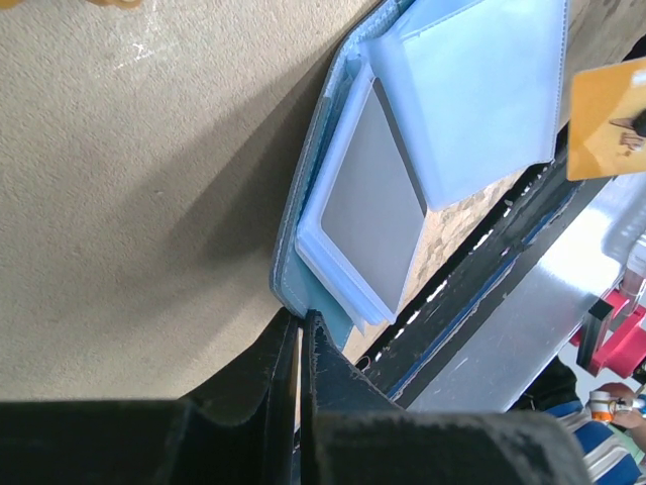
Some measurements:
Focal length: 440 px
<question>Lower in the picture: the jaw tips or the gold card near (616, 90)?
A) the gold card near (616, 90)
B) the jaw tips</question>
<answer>B</answer>
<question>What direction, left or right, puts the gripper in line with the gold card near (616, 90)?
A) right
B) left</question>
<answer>A</answer>
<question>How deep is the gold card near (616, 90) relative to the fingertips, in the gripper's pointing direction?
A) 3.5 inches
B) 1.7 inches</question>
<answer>A</answer>
